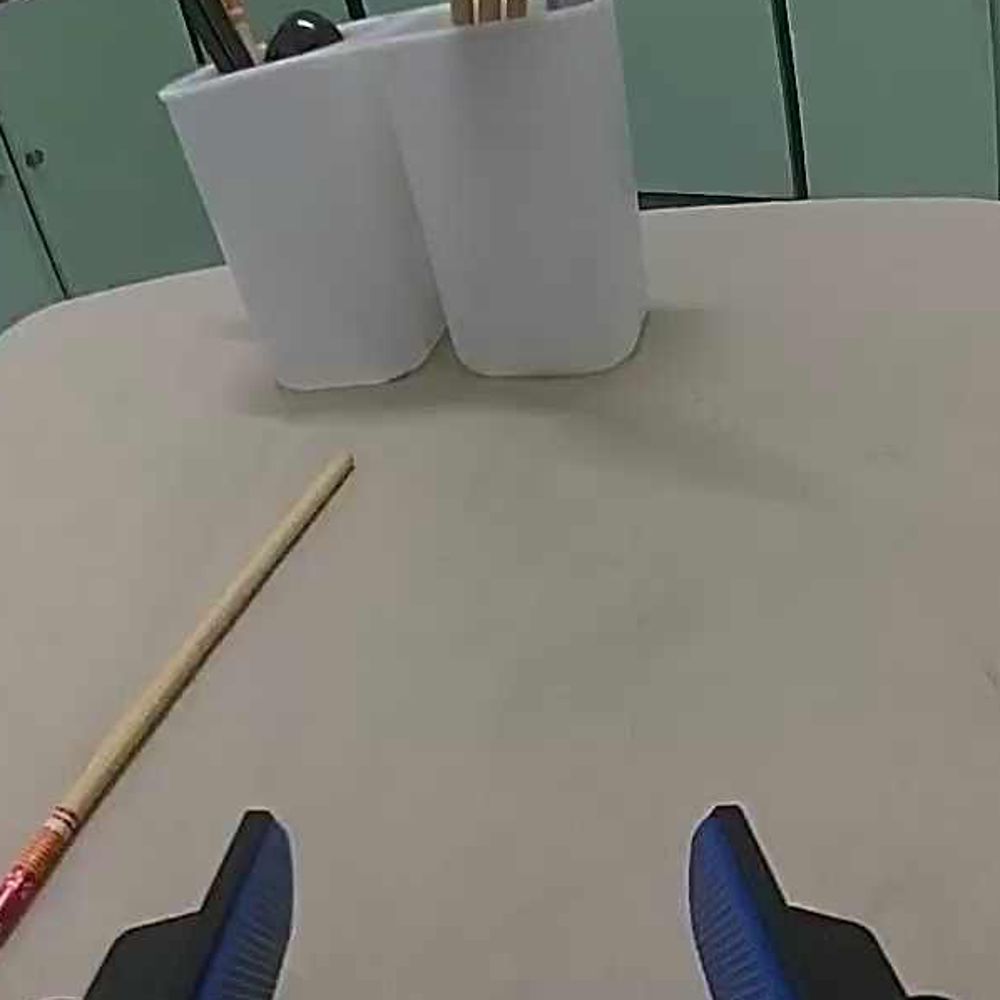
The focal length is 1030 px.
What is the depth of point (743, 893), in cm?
10.2
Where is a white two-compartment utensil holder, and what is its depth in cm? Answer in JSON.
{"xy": [512, 119], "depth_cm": 27.6}
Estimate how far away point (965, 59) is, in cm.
130.2
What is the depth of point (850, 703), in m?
0.195
